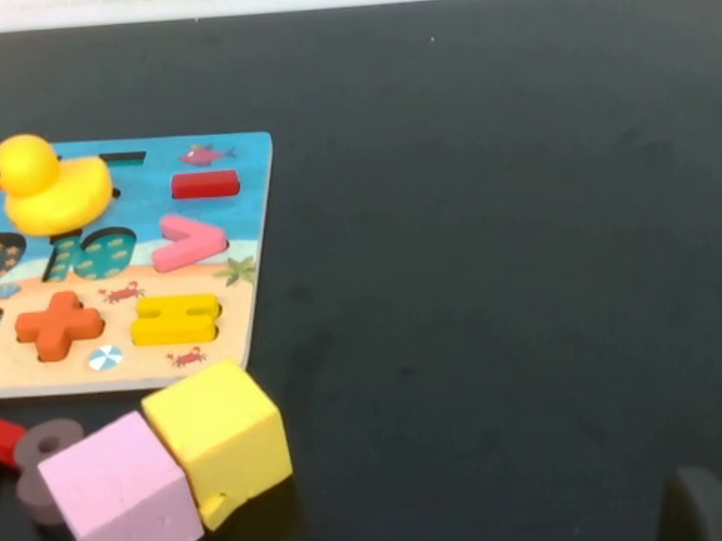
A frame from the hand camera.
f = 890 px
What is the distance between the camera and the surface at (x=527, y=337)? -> 293 mm
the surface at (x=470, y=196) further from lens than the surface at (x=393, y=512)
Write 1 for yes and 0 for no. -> 1
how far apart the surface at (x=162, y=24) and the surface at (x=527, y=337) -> 279 mm
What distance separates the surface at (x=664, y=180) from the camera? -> 350 mm
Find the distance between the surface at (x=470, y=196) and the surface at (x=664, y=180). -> 75 mm
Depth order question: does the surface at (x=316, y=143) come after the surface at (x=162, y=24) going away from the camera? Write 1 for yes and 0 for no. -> 0
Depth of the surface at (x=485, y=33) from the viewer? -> 446 mm
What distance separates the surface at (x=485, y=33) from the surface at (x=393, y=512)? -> 276 mm
